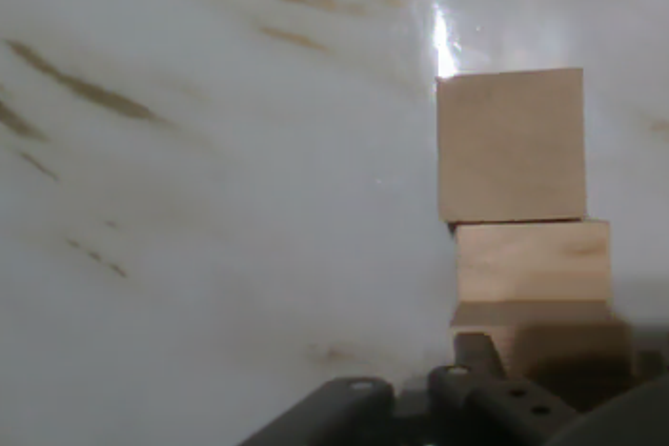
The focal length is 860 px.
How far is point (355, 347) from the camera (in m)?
0.331
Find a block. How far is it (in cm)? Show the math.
Pixel: (509, 115)
Opposite edges: (508, 72), (513, 219)
Size in pixels = sqrt((513 - 508)^2 + (219 - 72)^2) = 147 px
Real size: about 4.8 cm
Depth = focal length * real size / size in pixels = 860 * 4.8 / 147 = 28.1 cm
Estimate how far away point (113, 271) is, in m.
0.340
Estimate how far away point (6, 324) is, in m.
0.343
